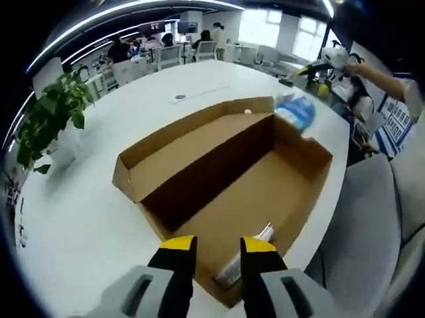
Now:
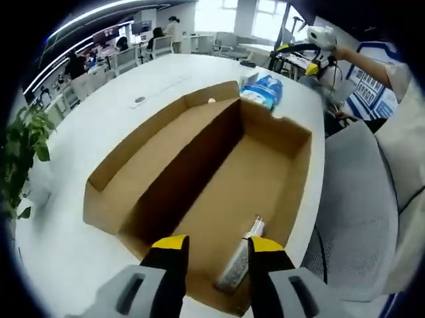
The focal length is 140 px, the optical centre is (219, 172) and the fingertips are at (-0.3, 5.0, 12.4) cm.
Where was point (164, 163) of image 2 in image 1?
[193, 157]
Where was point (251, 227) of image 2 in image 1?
[260, 231]
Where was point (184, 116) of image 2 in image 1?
[220, 120]
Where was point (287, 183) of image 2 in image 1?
[301, 201]
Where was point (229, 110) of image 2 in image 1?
[262, 123]
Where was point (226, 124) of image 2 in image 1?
[257, 135]
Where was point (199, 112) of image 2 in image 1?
[234, 120]
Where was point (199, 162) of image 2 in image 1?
[226, 164]
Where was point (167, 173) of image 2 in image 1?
[192, 168]
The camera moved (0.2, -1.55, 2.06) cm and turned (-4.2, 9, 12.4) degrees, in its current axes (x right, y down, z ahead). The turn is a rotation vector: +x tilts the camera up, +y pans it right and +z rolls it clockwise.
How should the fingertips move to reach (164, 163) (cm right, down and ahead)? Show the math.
In image 1: (193, 157)
Lens distortion: too large to triangulate
Depth by eye ≈ 15.9 cm
Right of the camera ≈ -6.6 cm
Down from the camera ≈ -1.2 cm
Offset = (right, down, depth) − fingertips = (-6.6, -1.2, 15.9) − (-0.3, 5.0, 12.4) = (-6.3, -6.2, 3.5) cm
If I closed now, would that point be between the fingertips? no
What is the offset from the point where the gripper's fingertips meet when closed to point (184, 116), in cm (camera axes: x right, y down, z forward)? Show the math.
In image 1: (220, 120)
Lens distortion: small
With the camera's turn undone = (220, 120) rotated by (4.2, -9, -12.4) degrees = (185, 110)
Shift in y = 110 − 116 = -6 px, too small to triangulate
Depth by eye ≈ 28.7 cm
Right of the camera ≈ -7.8 cm
Down from the camera ≈ -12.6 cm
Offset = (right, down, depth) − fingertips = (-7.8, -12.6, 28.7) − (-0.3, 5.0, 12.4) = (-7.5, -17.6, 16.3) cm
If I closed now, would that point be between the fingertips? no
